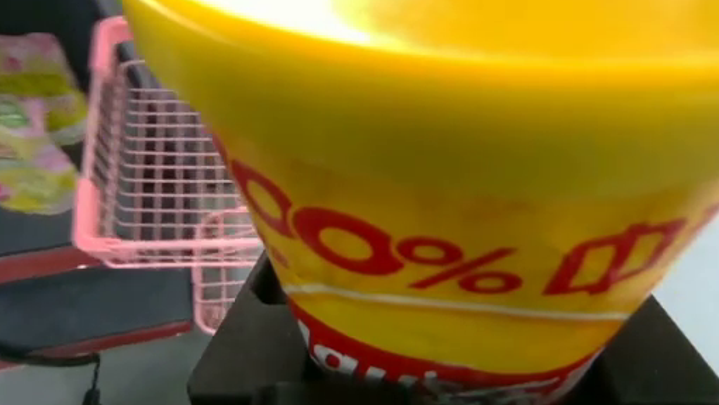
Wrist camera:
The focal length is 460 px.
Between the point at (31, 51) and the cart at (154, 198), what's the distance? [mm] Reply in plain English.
I get 234 millimeters.
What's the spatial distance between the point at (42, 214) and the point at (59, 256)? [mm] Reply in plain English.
65 millimeters
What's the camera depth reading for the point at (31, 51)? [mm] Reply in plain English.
I'd estimate 606 millimeters.
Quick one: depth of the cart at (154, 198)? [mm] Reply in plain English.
Close to 639 millimeters.
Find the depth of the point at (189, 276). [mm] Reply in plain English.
Somewhere near 1078 millimeters.
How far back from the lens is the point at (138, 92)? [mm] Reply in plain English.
Estimated at 651 millimeters.
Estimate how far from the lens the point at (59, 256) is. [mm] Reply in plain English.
702 millimeters from the camera.
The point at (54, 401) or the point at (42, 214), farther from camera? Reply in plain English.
That would be the point at (54, 401).
